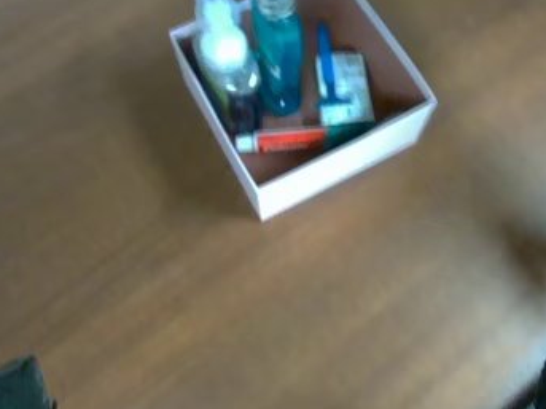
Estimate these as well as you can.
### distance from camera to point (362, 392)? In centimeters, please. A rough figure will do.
49 cm

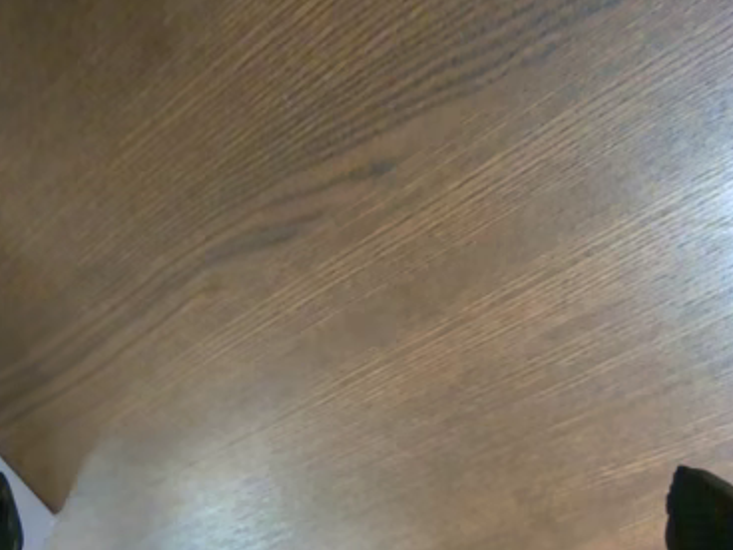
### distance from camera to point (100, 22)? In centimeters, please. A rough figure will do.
24 cm

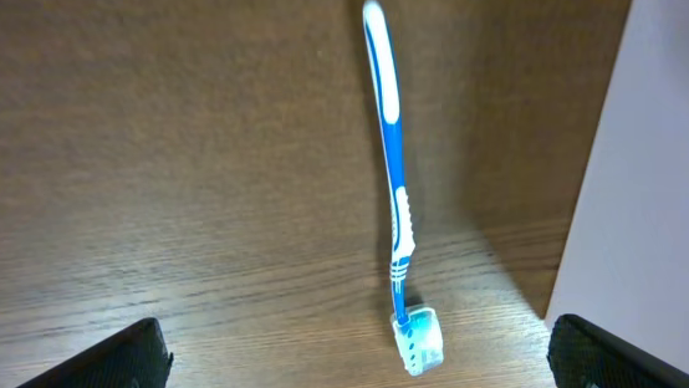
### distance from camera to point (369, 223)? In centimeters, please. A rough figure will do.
21 cm

